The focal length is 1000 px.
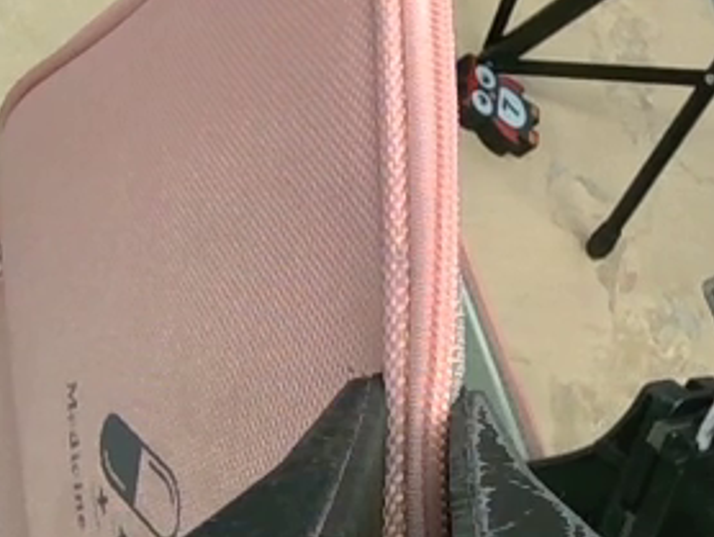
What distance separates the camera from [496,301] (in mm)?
617

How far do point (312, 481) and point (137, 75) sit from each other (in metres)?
0.141

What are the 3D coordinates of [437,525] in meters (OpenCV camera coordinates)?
(0.010, 0.032, 0.125)

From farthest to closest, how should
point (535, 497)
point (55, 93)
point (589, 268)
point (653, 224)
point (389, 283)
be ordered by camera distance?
point (653, 224), point (589, 268), point (55, 93), point (389, 283), point (535, 497)

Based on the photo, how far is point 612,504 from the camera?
1.332 ft

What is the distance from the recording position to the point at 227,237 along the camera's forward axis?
18.1 cm

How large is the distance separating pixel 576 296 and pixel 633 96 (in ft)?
0.750

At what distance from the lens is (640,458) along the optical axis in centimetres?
39.3

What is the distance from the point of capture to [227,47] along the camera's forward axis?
0.632 feet

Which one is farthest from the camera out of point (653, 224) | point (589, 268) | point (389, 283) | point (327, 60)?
point (653, 224)

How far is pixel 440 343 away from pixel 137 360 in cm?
8.7

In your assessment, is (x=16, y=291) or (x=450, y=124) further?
(x=16, y=291)

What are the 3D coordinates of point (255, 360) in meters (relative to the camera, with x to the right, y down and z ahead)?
(-0.016, 0.015, 0.170)

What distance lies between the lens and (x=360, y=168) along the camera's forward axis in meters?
0.155

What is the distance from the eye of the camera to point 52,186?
24.9 centimetres

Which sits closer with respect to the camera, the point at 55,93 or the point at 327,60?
the point at 327,60

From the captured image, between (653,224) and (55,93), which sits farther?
(653,224)

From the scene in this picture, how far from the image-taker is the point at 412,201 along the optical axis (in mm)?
145

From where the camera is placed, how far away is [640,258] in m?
0.731

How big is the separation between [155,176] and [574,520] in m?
0.136

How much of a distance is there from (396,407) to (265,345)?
42mm

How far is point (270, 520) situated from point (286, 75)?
10.0 cm

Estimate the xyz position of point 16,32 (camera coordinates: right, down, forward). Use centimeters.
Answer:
(-15.8, -11.1, 48.6)
